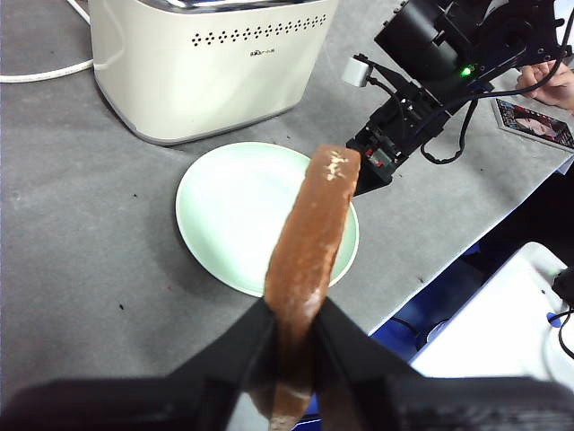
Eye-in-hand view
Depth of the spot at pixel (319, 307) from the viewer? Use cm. 10.6 centimeters
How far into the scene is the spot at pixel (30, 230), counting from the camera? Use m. 0.372 meters
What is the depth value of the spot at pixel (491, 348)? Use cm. 46.3 centimeters
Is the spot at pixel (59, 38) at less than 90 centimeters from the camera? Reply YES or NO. YES
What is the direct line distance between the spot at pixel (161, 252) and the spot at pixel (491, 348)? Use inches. 14.8 inches
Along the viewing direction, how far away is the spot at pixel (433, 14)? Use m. 0.342 meters
